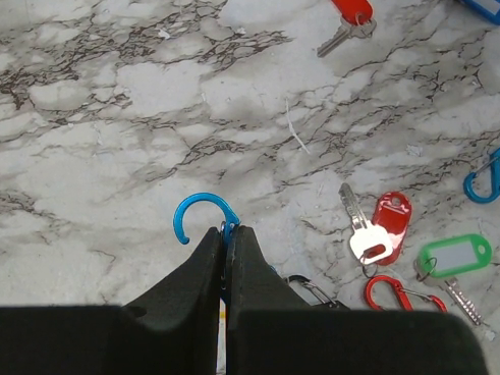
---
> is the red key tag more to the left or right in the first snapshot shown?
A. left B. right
B
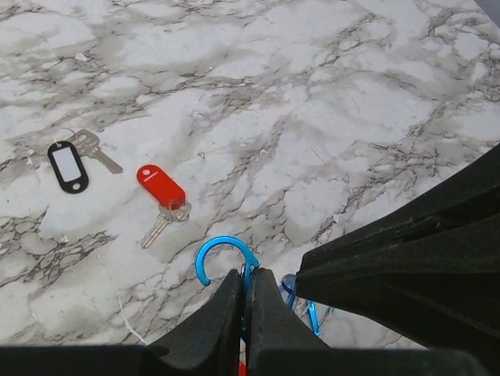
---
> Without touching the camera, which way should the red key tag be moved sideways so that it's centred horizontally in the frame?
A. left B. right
B
